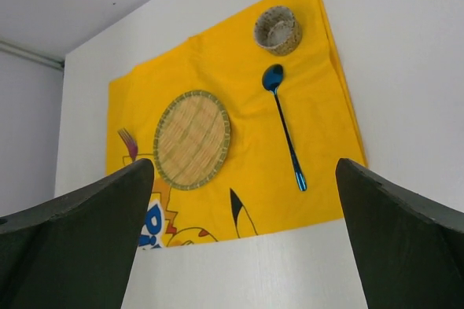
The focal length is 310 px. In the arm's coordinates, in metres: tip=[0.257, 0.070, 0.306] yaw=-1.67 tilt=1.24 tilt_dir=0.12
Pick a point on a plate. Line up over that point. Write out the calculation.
Plate: pixel (190, 138)
Going straight down, the gripper lands at: (371, 199)
Gap right in the image ≈ -0.298 m
Gap up in the image ≈ 0.116 m
Image right, in the arm's axes = (cos(yaw), sin(yaw)) = (cos(-1.67), sin(-1.67)) = (-0.099, -0.995)
Image up, in the arm's axes = (-sin(yaw), cos(yaw)) = (0.995, -0.099)
Move = gap right * image right + gap up * image up = -0.298 * (-0.099, -0.995) + 0.116 * (0.995, -0.099) = (0.145, 0.285) m
Target = tip + move = (0.257, 0.070) + (0.145, 0.285) = (0.402, 0.355) m
Distance to move = sqrt(0.145^2 + 0.285^2) = 0.320 m
Lined up to begin with (within 0.02 m)? 0.320 >= 0.02, so no
